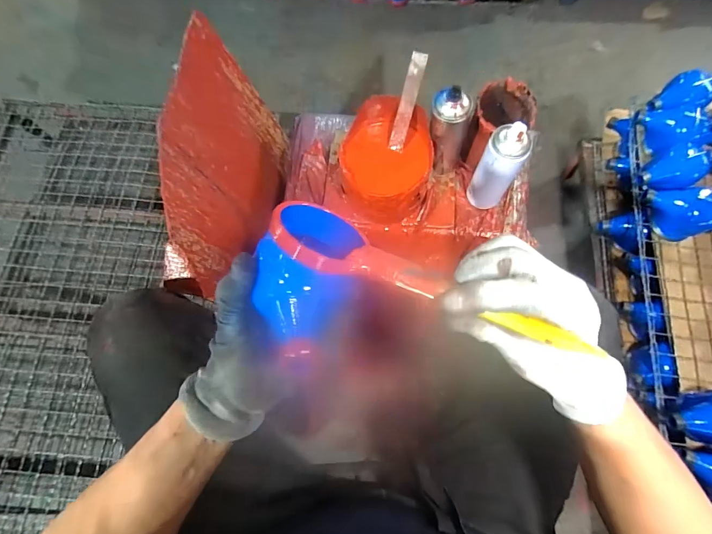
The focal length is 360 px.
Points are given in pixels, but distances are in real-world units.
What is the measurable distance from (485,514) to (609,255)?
623mm

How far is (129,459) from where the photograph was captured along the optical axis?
0.28 m

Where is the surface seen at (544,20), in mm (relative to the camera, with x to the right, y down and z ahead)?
(588, -764, 1154)

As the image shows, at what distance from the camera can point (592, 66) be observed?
3.752ft

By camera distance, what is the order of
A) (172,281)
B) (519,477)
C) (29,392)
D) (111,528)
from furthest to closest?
(29,392) → (172,281) → (519,477) → (111,528)

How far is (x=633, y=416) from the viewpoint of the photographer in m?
0.27

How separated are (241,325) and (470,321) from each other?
0.17 m

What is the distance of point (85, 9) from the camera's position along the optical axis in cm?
125.5

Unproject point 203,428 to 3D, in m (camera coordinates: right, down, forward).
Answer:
(-0.122, 0.129, 0.289)

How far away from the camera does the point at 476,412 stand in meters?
0.43

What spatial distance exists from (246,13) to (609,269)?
4.286 ft

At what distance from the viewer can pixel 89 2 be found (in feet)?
4.11

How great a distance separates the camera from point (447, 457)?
0.43 m

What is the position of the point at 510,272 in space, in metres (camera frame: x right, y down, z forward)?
(0.101, 0.004, 0.235)

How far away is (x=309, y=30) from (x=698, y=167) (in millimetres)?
1024

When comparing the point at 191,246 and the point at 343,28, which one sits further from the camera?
the point at 343,28

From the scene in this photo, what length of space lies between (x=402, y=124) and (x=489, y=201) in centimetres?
21.7

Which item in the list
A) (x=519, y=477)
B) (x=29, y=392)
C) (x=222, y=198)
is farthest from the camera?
(x=29, y=392)

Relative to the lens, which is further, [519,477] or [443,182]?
[443,182]

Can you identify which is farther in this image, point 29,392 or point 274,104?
point 274,104

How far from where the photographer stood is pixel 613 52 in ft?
3.64

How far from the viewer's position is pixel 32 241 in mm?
854

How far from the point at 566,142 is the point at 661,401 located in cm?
69.7
